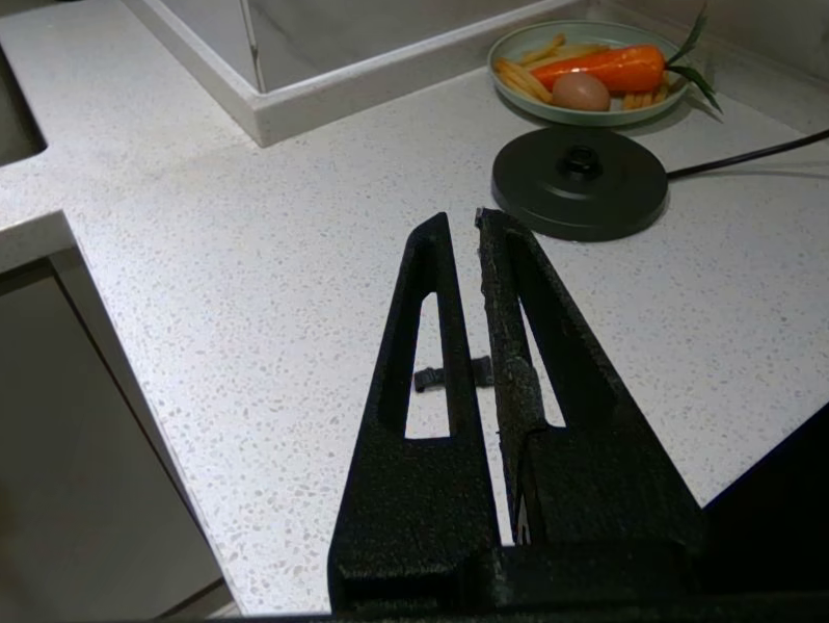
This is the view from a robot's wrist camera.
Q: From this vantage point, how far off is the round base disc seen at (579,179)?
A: 0.543 metres.
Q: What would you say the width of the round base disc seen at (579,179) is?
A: 0.139 metres.
